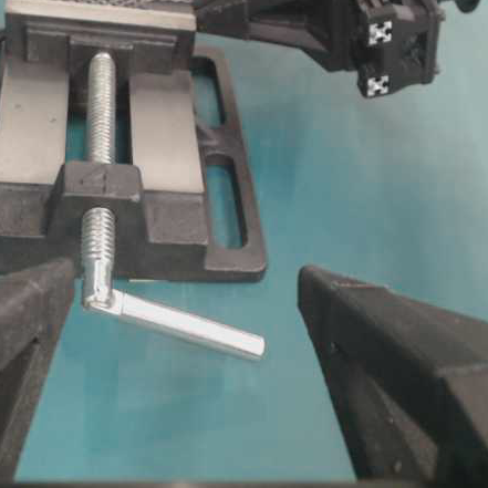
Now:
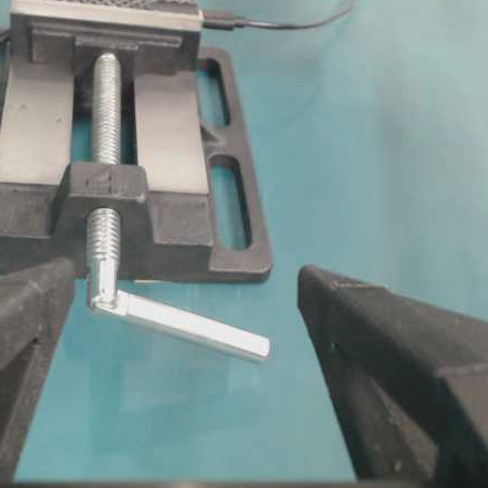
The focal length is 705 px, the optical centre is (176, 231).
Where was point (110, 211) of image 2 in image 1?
[104, 211]
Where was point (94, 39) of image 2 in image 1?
[89, 38]
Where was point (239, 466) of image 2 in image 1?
[234, 465]
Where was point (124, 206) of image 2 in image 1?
[118, 205]
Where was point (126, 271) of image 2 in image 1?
[121, 271]
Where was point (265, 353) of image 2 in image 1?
[260, 352]
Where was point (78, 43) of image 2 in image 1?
[72, 43]
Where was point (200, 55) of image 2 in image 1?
[196, 55]
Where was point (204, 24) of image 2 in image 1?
[198, 24]
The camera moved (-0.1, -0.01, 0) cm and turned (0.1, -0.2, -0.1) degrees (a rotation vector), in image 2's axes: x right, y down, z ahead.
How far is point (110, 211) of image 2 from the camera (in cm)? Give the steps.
Match in image 1: (104, 211)
Lens distortion: small
Corrected for the turn = (104, 211) rotated by (-0.1, 0.2, 0.1) degrees = (107, 212)
Parallax in x = 107 − 110 = -3 px, too small to triangulate
Depth ≈ 29.7 cm
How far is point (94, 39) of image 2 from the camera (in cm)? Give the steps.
Match in image 1: (89, 38)
Lens distortion: small
Corrected for the turn = (89, 38) rotated by (-0.1, 0.2, 0.1) degrees = (92, 39)
Parallax in x = 92 − 94 = -2 px, too small to triangulate
Depth ≈ 38.1 cm
